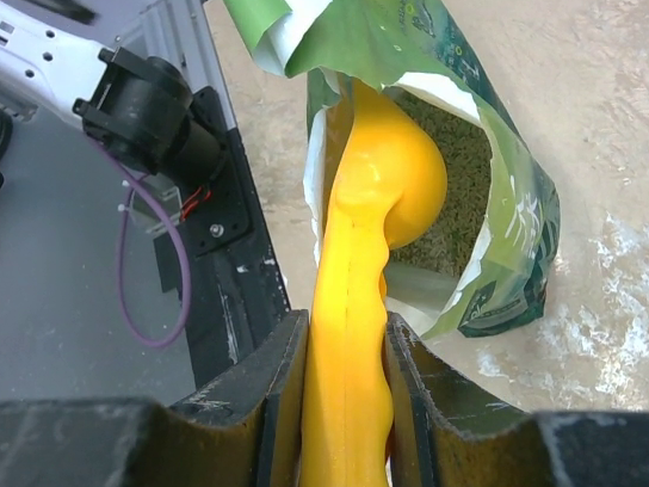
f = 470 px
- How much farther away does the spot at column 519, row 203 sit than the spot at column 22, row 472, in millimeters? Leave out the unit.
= 138
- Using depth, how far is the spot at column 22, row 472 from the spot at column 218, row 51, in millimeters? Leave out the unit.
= 610
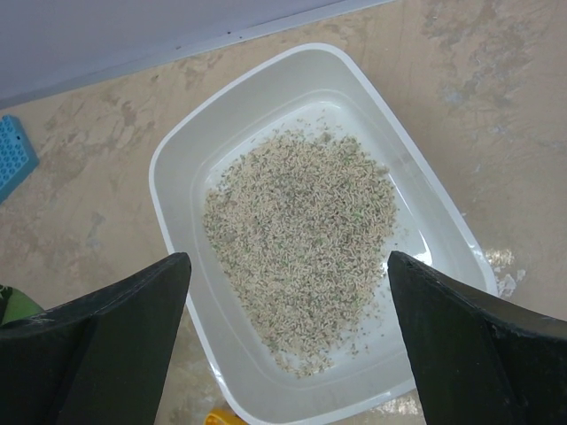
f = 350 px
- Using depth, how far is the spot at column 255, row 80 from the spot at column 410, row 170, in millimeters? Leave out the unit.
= 204
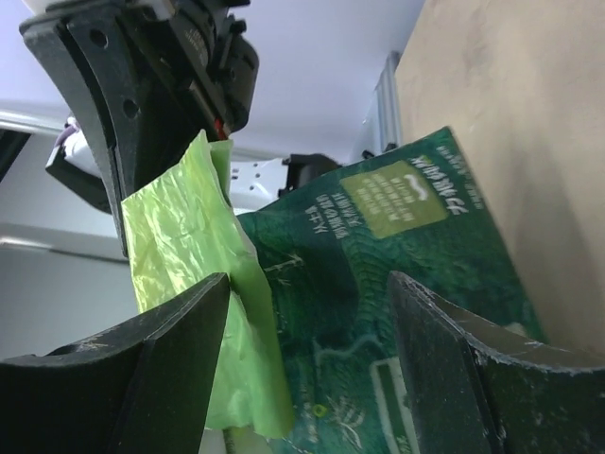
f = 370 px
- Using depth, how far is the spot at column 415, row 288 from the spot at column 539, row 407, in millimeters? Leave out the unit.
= 65
